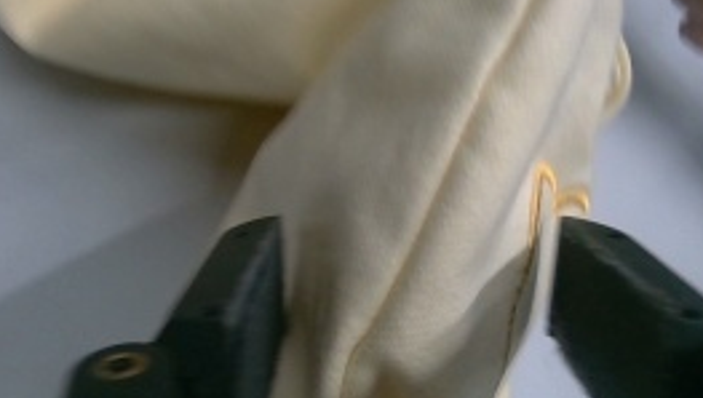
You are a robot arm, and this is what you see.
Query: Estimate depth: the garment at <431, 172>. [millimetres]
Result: 85 mm
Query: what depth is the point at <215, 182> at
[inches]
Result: 6.5 in
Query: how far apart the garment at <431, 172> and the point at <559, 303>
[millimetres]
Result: 32 mm
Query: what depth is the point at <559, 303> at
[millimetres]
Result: 94 mm
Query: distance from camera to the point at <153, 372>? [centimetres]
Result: 6.1 cm
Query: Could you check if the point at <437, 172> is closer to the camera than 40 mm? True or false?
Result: False
